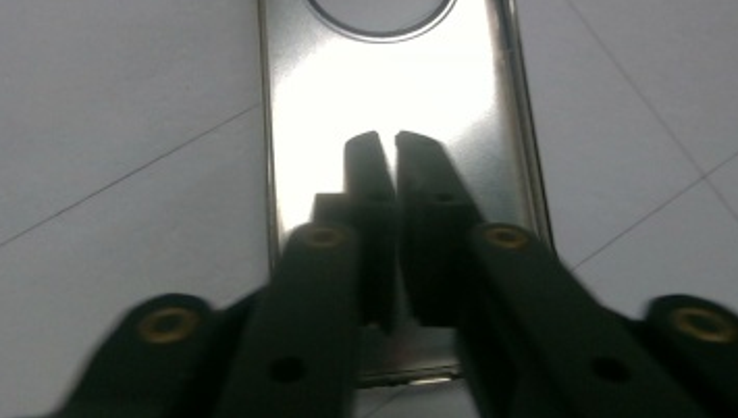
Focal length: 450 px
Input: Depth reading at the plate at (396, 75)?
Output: 14.3 centimetres.
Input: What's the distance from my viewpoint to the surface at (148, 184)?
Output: 12.9 centimetres.
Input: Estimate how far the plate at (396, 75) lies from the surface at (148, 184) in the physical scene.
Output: 8.2 centimetres.
